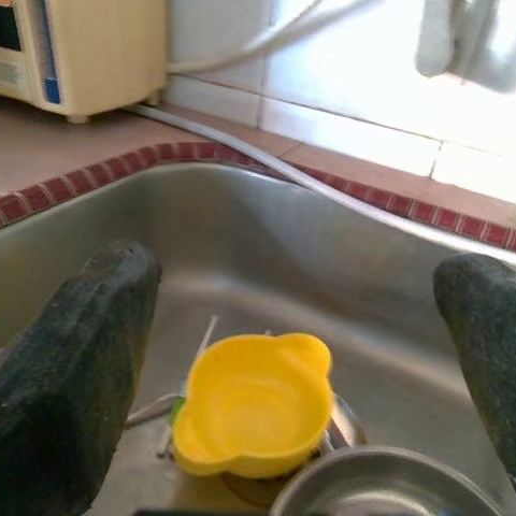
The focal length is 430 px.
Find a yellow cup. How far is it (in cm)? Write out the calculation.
Pixel: (252, 414)
Endpoints: (177, 408), (334, 404)
Size in the image = sqrt((334 - 177)^2 + (408 - 404)^2) = 157 px
Actual size: about 11.0 cm
Distance = focal length * actual size / size in the image = 430 * 11.0 / 157 = 30.1 cm
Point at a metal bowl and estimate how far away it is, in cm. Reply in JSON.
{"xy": [384, 484], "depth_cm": 29.3}
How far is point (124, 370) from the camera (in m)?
0.075
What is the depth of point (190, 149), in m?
0.407
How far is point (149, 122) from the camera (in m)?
0.447
